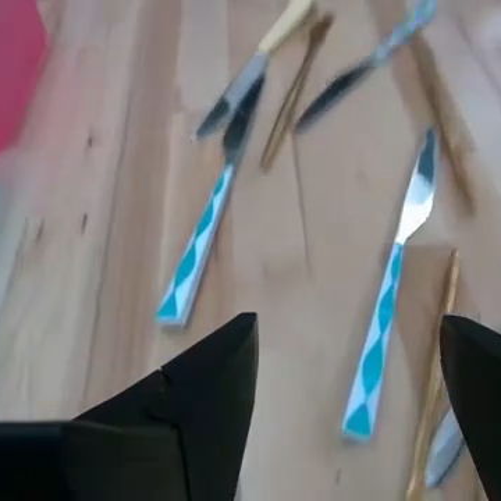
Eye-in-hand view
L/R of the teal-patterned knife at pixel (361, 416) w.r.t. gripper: right
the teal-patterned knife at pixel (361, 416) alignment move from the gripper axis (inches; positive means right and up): 1, -3
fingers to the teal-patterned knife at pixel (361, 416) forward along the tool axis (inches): 3
